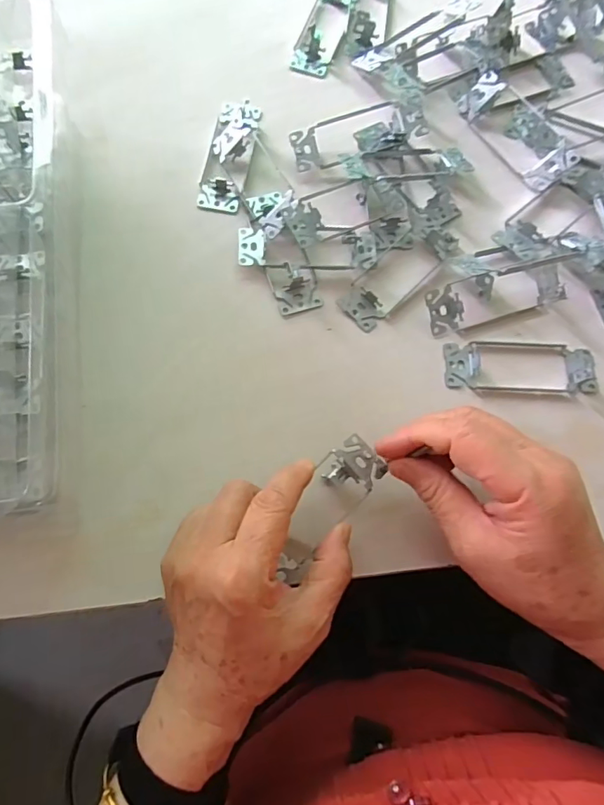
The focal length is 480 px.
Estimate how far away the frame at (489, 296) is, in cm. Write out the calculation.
Edge pixels: (425, 296), (571, 255)
Real size ≈ 11.2 cm
Size in pixels = sqrt((571 - 425)^2 + (296 - 255)^2) = 152 px
Distance from the camera = focal length * real size / size in pixels = 480 * 11.2 / 152 = 35.4 cm
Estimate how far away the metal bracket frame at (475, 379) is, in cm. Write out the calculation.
Edge pixels: (444, 364), (595, 372)
Real size ≈ 10.8 cm
Size in pixels = sqrt((595 - 444)^2 + (372 - 364)^2) = 151 px
Distance from the camera = focal length * real size / size in pixels = 480 * 10.8 / 151 = 34.3 cm
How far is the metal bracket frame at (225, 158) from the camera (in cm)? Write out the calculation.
Edge pixels: (243, 101), (217, 213)
Real size ≈ 9.5 cm
Size in pixels = sqrt((243 - 217)^2 + (213 - 101)^2) = 115 px
Distance from the camera = focal length * real size / size in pixels = 480 * 9.5 / 115 = 39.7 cm
